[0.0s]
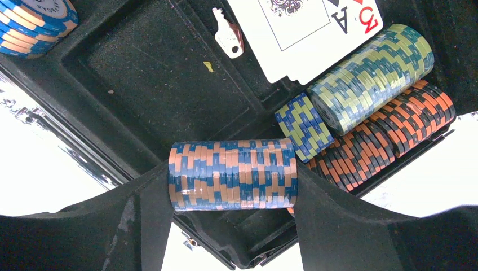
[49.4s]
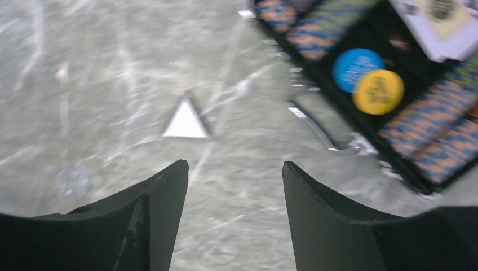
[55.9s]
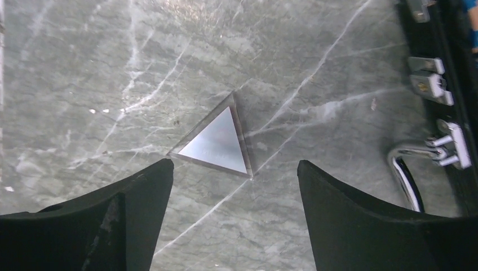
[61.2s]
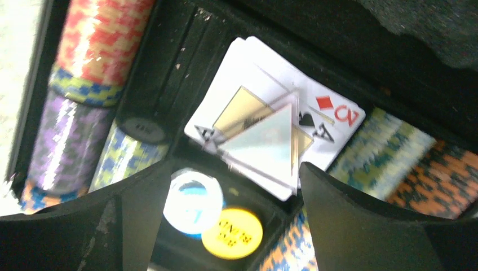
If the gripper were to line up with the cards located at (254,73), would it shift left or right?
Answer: Right
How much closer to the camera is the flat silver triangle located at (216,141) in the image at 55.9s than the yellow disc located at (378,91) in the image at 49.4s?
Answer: 8.1 centimeters
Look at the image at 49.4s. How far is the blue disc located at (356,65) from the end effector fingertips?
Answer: 20.2 centimeters
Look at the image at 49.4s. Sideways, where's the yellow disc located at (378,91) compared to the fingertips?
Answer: Right by 15.5 centimeters
